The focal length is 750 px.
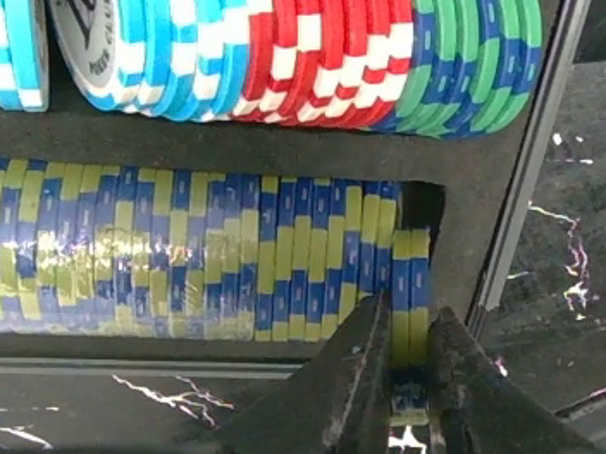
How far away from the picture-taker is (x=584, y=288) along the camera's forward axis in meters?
0.238

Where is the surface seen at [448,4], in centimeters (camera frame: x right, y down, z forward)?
(2.4, -3.7, 11.9)

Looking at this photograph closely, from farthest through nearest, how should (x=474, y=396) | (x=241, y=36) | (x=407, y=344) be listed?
1. (x=407, y=344)
2. (x=241, y=36)
3. (x=474, y=396)

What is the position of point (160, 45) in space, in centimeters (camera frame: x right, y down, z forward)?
(-2.2, -2.8, 12.0)

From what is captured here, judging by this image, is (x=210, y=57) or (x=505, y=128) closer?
(x=210, y=57)

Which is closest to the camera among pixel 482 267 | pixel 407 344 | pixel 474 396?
pixel 474 396

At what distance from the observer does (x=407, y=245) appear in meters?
0.147

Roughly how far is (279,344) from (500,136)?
0.071 m

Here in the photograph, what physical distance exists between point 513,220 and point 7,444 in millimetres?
199

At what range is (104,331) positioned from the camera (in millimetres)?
154

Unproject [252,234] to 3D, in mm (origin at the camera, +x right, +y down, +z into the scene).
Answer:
(-9, 1, 145)

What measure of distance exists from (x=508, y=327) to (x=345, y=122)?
140 millimetres

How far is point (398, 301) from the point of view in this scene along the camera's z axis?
0.143 metres

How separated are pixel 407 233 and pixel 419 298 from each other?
0.55 inches

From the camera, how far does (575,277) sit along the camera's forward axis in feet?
0.772

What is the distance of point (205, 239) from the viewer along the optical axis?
0.144 m

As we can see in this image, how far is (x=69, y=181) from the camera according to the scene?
0.145 m

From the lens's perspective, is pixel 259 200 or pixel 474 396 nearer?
pixel 474 396

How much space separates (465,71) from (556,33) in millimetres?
24

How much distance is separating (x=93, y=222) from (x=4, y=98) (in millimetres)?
28

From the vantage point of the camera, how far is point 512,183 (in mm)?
152

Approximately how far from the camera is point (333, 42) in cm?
12.0

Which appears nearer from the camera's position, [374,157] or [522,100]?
[522,100]
